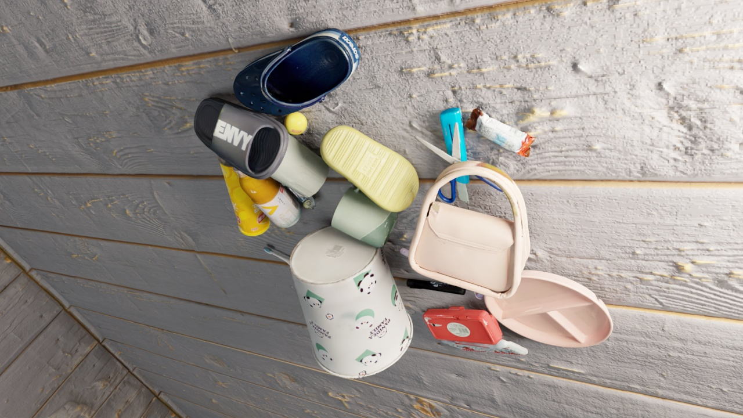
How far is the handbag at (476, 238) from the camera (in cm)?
86.8
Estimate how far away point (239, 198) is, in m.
1.10
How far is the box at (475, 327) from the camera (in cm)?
113.9
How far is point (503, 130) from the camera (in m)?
0.76
